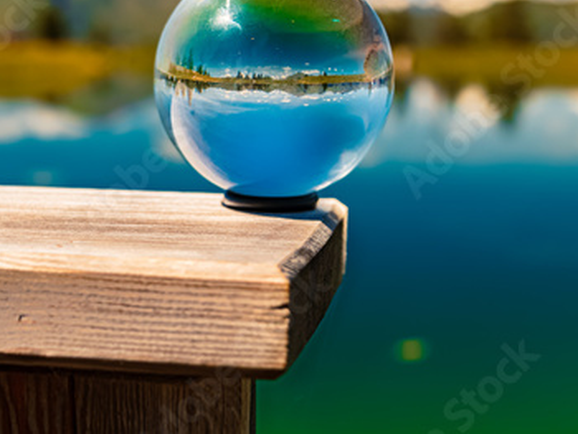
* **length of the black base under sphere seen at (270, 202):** 32 mm.
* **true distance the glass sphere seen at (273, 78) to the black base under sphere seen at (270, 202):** 50 mm.
